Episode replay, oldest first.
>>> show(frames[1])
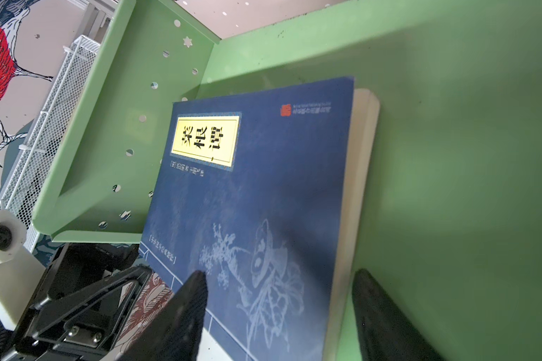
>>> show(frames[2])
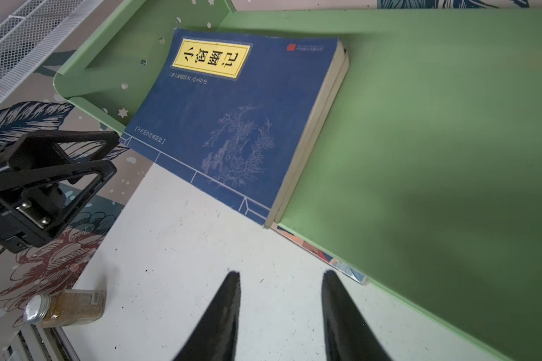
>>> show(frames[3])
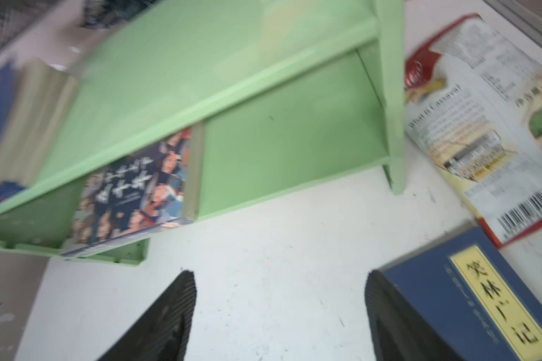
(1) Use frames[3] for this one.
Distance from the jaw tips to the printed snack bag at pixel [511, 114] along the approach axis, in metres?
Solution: 0.191 meters forward.
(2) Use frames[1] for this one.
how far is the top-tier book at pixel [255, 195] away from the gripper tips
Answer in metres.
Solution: 0.040 meters in a straight line.
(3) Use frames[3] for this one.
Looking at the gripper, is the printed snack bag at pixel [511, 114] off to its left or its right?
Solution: Going by the photo, right.
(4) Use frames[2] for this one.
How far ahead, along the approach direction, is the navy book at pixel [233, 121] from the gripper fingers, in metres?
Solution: Roughly 0.107 meters ahead of the tips.
